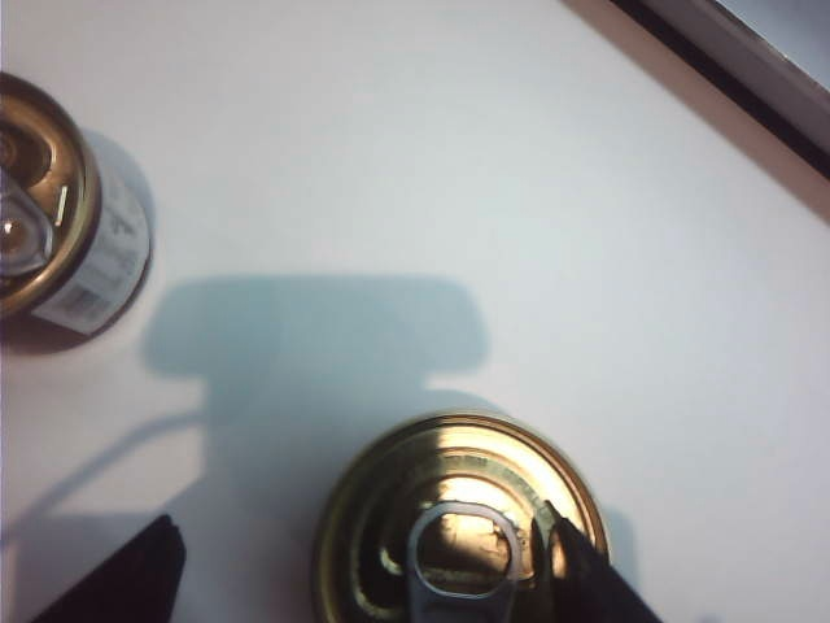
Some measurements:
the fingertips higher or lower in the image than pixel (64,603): higher
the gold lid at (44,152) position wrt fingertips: 69mm to the left, 46mm up, 55mm forward
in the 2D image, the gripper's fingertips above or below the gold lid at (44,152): below
